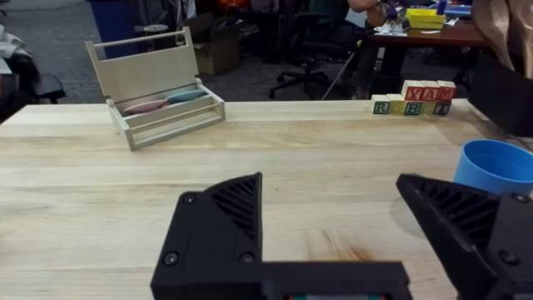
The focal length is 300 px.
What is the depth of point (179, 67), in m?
0.614
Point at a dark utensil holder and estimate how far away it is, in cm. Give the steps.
Location: (500, 97)
Opposite edges: (492, 120), (519, 72)
Span in the image = √((519 - 492)² + (120 - 72)²) = 55 px
Real span ≈ 8.6 cm
Depth = focal length × real span / span in the image = 300 × 8.6 / 55 = 46.9 cm
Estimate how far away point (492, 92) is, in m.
0.512
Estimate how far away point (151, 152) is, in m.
0.516
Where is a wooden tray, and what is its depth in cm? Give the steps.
Location: (143, 77)
Opposite edges: (109, 97), (196, 66)
Span in the image = √((196 - 109)² + (97 - 66)²) = 92 px
Real span ≈ 17.7 cm
Depth = focal length × real span / span in the image = 300 × 17.7 / 92 = 57.7 cm
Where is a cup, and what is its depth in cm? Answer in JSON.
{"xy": [495, 167], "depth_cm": 35.2}
